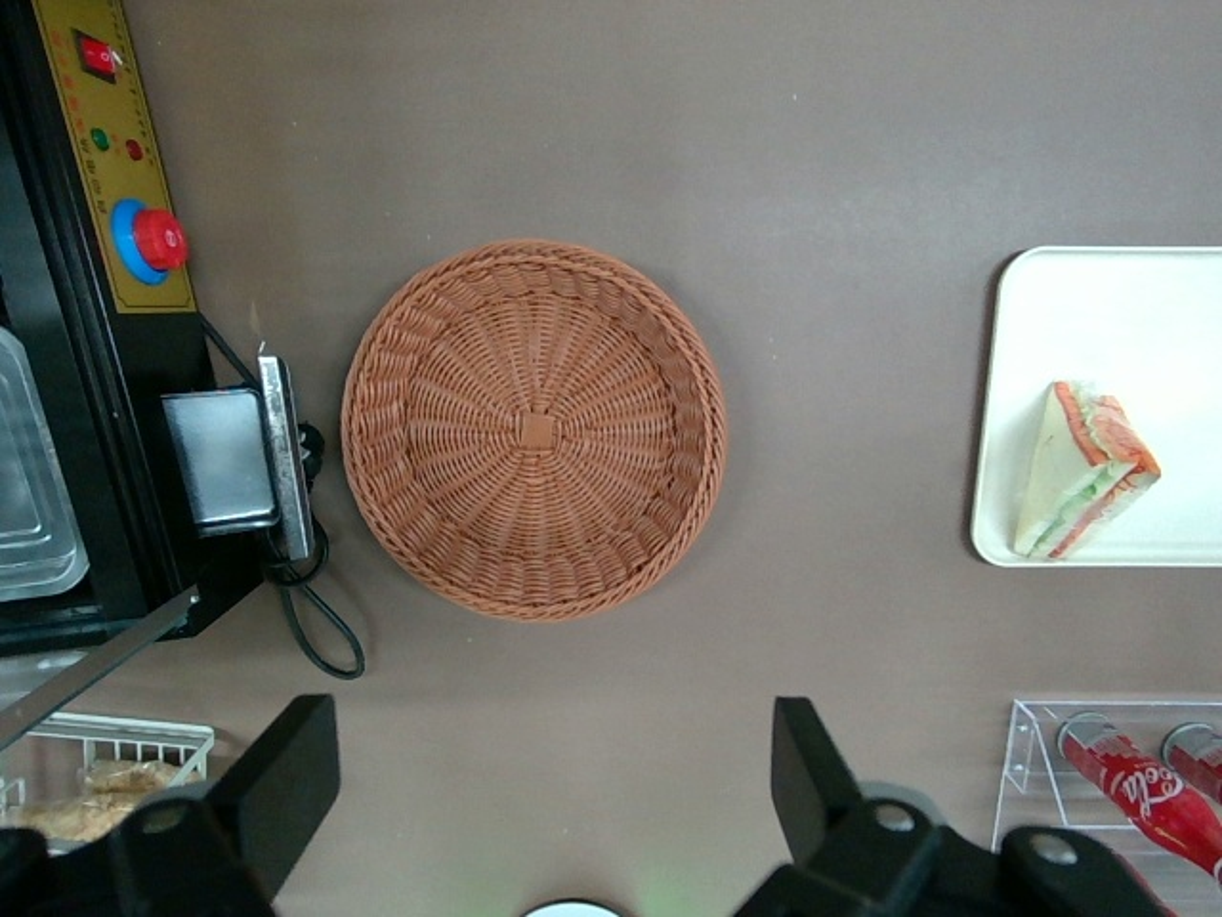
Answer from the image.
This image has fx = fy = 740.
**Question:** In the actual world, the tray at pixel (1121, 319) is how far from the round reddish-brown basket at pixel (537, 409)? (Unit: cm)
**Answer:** About 47.8 cm

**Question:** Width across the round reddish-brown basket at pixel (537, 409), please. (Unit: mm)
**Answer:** About 288 mm

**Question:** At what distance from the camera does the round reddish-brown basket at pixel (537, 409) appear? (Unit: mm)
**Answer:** About 596 mm

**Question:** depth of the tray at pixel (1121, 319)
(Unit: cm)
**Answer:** About 59.5 cm

